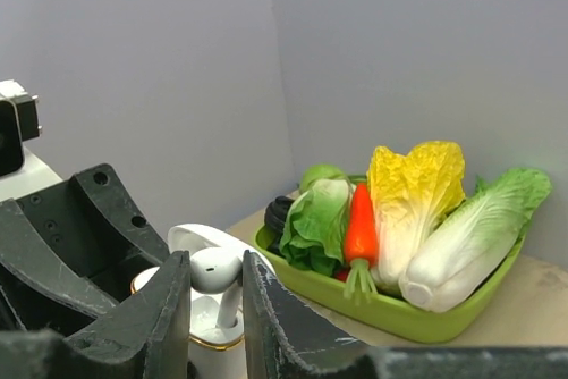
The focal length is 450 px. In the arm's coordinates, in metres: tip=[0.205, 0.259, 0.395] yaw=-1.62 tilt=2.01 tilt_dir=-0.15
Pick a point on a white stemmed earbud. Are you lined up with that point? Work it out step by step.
White stemmed earbud: at (215, 266)
Where the gripper would land if lowered straight down: (216, 261)
Gap right in the picture ≈ 0.000 m
Gap up in the picture ≈ -0.008 m
Picture right, in the arm's axes = (cos(yaw), sin(yaw)) = (cos(-1.62), sin(-1.62)) = (-0.049, -0.999)
Picture up, in the arm's axes = (-sin(yaw), cos(yaw)) = (0.999, -0.049)
Move = gap right × picture right + gap up × picture up = 0.000 × (-0.049, -0.999) + (-0.008) × (0.999, -0.049) = (-0.008, 0.000) m
Target = tip + move = (0.205, 0.259) + (-0.008, 0.000) = (0.197, 0.259) m
Distance to move = √((-0.008)² + 0.000²) = 0.008 m
Lined up (within 0.02 m)? 0.008 < 0.02, so yes
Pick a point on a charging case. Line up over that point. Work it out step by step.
Charging case: at (215, 347)
Where the gripper would land if lowered straight down: (216, 261)
Gap right in the picture ≈ -0.006 m
Gap up in the picture ≈ -0.013 m
Picture right, in the arm's axes = (cos(yaw), sin(yaw)) = (cos(-1.62), sin(-1.62)) = (-0.049, -0.999)
Picture up, in the arm's axes = (-sin(yaw), cos(yaw)) = (0.999, -0.049)
Move = gap right × picture right + gap up × picture up = -0.006 × (-0.049, -0.999) + (-0.013) × (0.999, -0.049) = (-0.013, 0.007) m
Target = tip + move = (0.205, 0.259) + (-0.013, 0.007) = (0.192, 0.266) m
Distance to move = √((-0.013)² + 0.007²) = 0.015 m
Already lined up (within 0.02 m)? 0.015 < 0.02, so yes
